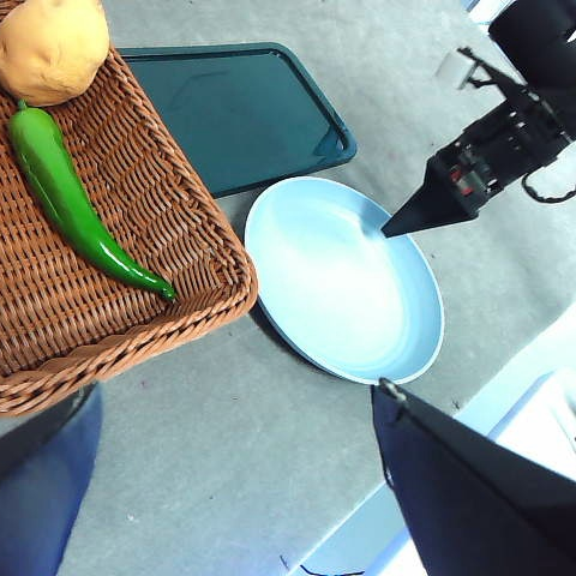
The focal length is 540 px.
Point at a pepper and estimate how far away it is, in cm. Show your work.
Position in the image: (70, 202)
Opposite edges: (13, 115), (135, 287)
Span in the image = √((135 − 13)² + (287 − 115)²) = 211 px
Actual span ≈ 13.7 cm
Distance from the camera = focal length × actual span / span in the image = 540 × 13.7 / 211 = 35.1 cm
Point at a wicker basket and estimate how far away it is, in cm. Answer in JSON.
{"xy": [207, 257], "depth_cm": 36.6}
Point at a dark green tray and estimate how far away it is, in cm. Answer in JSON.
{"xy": [243, 107], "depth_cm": 53.0}
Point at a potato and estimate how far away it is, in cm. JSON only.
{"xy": [51, 49], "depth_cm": 35.5}
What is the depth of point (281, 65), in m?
0.595
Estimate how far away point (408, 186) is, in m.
0.602
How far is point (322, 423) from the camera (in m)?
0.400
